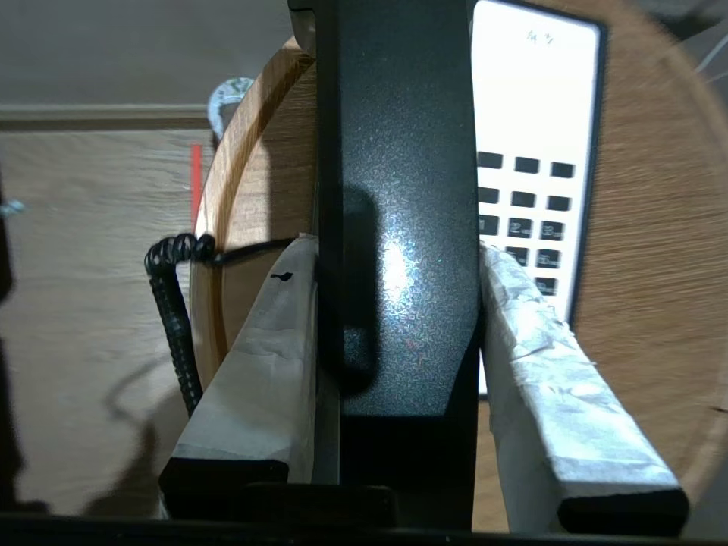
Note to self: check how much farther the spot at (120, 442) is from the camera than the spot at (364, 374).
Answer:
69.0 cm
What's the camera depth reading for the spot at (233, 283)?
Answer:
25.4 cm
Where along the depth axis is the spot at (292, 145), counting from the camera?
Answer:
26.5 cm
